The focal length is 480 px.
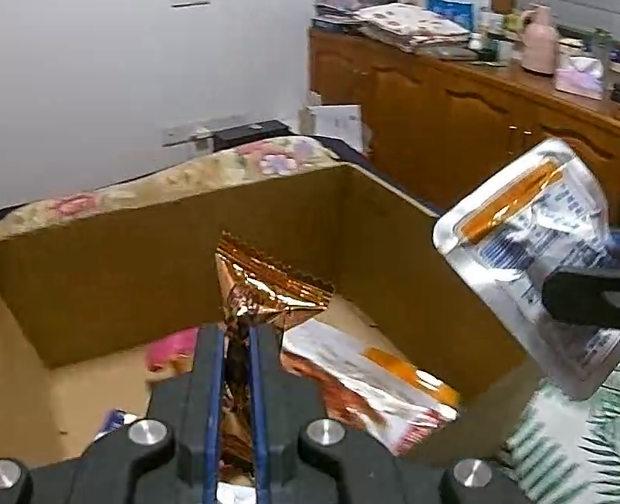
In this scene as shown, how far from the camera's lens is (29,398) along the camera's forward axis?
0.25 meters

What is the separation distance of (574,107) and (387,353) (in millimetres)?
1188

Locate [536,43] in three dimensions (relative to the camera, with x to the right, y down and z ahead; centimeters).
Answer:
(80.9, -68.6, 138.8)

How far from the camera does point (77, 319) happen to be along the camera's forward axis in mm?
322

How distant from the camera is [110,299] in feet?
1.08

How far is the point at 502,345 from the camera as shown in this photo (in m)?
0.29

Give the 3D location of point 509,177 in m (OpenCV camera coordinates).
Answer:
(0.076, -0.026, 0.166)

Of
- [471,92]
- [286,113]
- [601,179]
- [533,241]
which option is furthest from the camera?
[286,113]

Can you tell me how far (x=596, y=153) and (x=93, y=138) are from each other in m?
1.82

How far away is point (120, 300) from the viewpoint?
336 mm

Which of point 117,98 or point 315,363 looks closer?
point 315,363

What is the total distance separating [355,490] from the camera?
70 mm

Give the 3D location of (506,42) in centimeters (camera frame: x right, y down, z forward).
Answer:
(77.3, -76.5, 156.9)

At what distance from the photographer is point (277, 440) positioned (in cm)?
8.5

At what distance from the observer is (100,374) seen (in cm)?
33.5

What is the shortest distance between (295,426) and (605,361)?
123 mm

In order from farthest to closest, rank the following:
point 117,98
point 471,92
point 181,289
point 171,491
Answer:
point 117,98
point 471,92
point 181,289
point 171,491

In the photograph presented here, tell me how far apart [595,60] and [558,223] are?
146.9 centimetres

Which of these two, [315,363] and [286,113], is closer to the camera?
[315,363]

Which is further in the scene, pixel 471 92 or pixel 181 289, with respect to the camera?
pixel 471 92

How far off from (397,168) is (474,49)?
0.58m

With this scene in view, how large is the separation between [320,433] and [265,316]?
0.177 feet

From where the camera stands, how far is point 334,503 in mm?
72
